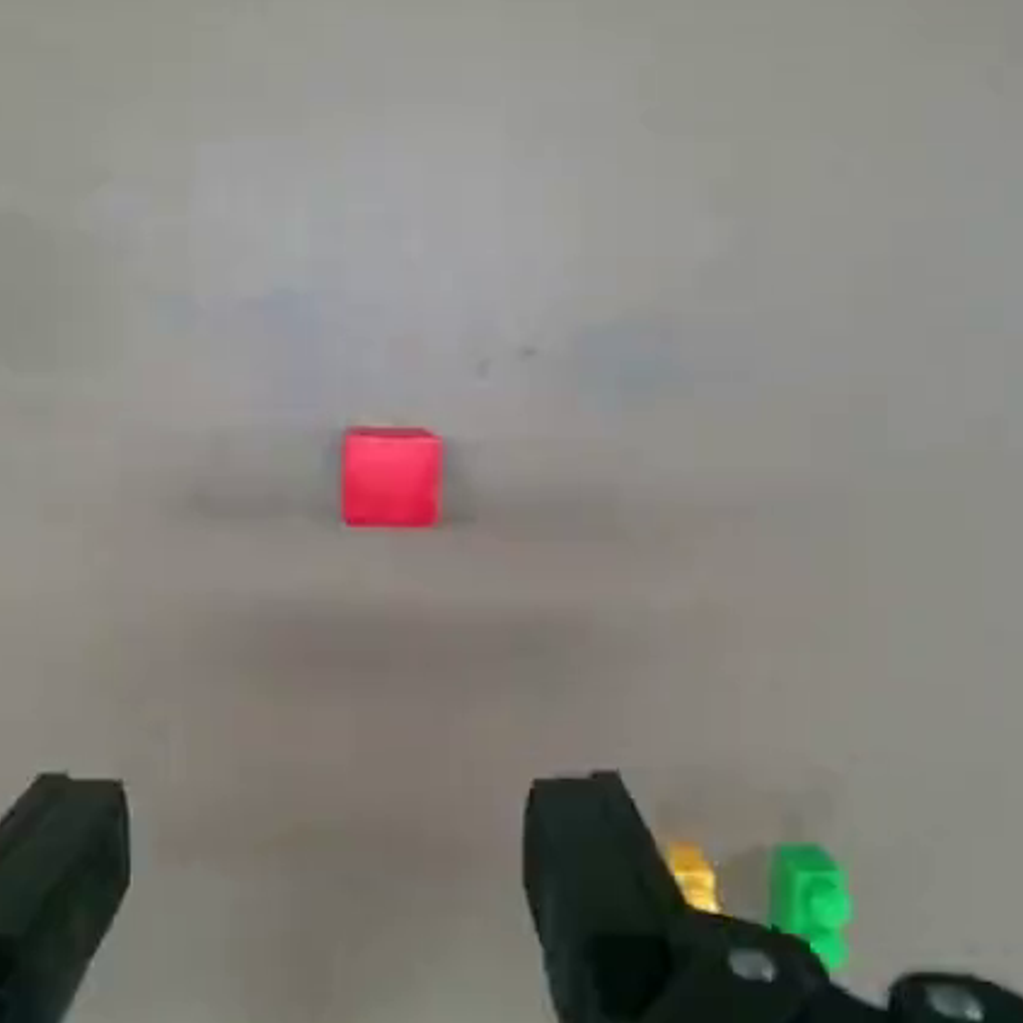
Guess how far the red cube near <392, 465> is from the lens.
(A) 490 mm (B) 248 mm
(A)
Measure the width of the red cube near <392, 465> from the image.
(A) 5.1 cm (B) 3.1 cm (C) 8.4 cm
(A)
